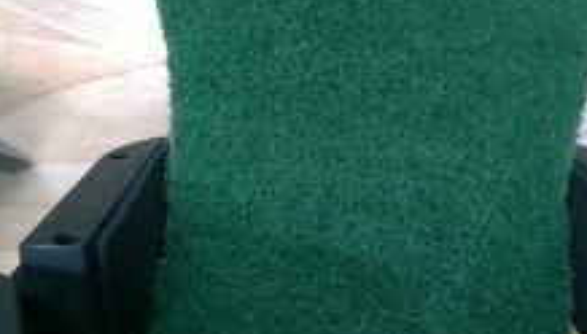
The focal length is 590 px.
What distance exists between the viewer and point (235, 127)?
0.084 meters

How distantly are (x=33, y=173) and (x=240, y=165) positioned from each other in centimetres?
7.7

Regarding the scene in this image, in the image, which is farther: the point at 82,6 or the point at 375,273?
the point at 82,6

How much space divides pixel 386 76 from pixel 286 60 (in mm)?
14

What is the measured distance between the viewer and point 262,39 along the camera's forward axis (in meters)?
0.083

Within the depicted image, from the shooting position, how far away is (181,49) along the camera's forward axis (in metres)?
0.087

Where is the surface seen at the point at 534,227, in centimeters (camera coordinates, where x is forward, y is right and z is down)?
(8.4, 3.5, 0.9)

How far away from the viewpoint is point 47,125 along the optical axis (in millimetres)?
140

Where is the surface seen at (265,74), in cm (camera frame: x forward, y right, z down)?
(8.4, -0.4, -1.3)

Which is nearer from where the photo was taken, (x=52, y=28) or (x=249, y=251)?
(x=249, y=251)

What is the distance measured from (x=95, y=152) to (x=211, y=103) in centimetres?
6.2

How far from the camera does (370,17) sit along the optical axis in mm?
82

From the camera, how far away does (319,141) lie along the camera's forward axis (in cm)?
8.3

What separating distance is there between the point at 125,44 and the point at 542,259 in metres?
0.104

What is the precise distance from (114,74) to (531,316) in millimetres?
105

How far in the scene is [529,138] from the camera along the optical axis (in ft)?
0.273

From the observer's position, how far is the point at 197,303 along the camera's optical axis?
0.278ft

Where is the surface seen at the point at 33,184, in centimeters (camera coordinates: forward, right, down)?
(13.8, -6.1, 0.4)

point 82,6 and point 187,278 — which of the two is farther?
point 82,6

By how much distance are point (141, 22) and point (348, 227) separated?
85 mm

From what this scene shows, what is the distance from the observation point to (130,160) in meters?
0.093
